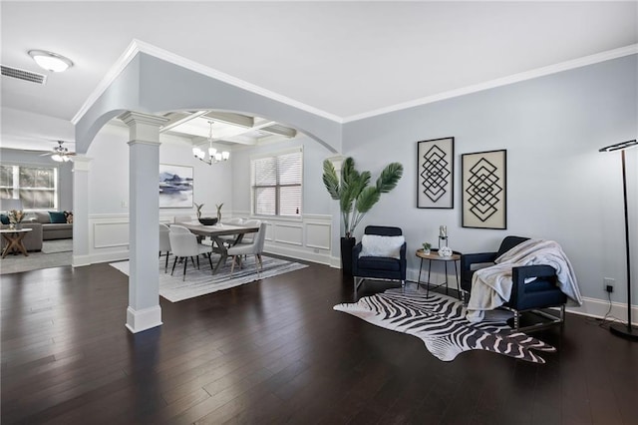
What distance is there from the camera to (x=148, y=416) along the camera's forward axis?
5.33 feet

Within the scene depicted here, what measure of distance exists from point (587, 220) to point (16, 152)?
13.5 m

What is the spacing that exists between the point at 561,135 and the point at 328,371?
11.6 ft

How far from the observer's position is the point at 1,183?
850cm

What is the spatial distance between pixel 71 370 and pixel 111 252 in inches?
174

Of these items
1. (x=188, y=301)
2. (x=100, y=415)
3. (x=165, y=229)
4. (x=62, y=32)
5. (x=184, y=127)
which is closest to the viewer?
(x=100, y=415)

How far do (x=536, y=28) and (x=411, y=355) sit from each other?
9.89 ft

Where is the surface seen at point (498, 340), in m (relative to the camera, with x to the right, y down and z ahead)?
(1.62, 1.15, 2.55)

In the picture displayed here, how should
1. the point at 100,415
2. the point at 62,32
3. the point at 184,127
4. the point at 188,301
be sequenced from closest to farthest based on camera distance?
the point at 100,415
the point at 62,32
the point at 188,301
the point at 184,127

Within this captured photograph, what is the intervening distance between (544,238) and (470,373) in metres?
2.17

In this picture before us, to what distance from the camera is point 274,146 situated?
268 inches

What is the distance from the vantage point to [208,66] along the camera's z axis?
312 cm

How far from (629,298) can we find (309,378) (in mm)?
3062

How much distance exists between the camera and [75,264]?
520 cm

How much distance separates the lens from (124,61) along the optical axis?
2945 millimetres

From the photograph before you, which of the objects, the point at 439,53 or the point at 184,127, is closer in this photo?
the point at 439,53

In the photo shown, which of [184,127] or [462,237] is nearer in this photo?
[462,237]

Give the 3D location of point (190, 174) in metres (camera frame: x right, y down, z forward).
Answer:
(-3.23, -0.97, 7.16)

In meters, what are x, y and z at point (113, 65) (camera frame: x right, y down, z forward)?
(-2.26, -1.61, 3.12)

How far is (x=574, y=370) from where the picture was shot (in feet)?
6.94

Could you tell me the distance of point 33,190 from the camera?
9.03m

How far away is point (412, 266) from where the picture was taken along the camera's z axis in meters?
4.46

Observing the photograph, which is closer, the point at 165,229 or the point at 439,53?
the point at 439,53
